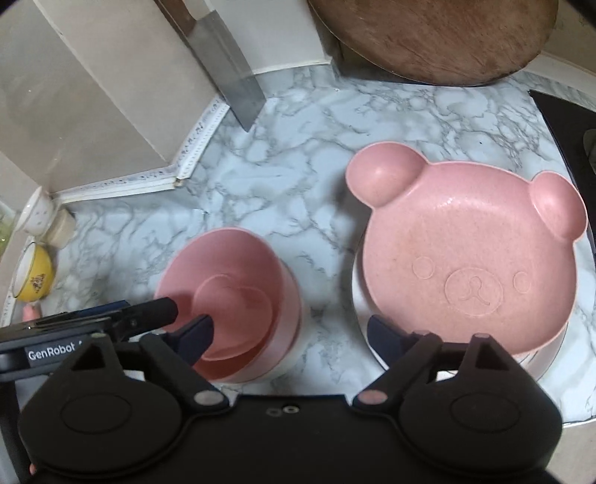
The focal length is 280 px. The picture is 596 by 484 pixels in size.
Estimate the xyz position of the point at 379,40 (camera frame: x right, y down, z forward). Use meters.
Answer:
(0.123, -0.302, 0.293)

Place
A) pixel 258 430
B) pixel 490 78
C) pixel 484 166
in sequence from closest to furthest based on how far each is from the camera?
pixel 258 430
pixel 484 166
pixel 490 78

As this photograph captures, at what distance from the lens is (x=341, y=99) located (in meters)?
0.380

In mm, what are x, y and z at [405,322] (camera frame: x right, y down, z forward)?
(82, 50, 186)

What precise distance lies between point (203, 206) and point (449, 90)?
414mm

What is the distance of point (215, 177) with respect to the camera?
0.364 metres

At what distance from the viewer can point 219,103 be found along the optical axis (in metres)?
0.361

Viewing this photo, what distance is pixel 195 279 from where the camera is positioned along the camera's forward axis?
207 mm

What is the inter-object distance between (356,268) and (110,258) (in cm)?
38.0

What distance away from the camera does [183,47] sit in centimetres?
26.8

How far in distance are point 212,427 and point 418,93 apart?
460 millimetres

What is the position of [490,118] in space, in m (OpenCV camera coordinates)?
(0.283, -0.192, 0.286)

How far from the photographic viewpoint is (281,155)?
354 millimetres

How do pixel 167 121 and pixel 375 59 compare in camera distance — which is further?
pixel 375 59

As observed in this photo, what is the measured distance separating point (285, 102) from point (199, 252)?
13.25 inches

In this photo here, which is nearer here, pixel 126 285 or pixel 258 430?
pixel 258 430

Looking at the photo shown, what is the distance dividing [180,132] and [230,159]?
9.3cm

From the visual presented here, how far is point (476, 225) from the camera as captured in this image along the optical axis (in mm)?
205

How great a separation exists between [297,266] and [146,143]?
0.712ft

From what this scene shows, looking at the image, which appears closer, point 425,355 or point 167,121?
point 425,355

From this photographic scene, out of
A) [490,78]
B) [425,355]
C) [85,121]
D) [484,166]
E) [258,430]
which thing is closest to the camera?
[258,430]

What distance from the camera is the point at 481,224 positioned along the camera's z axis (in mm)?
203

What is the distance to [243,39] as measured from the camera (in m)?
0.341
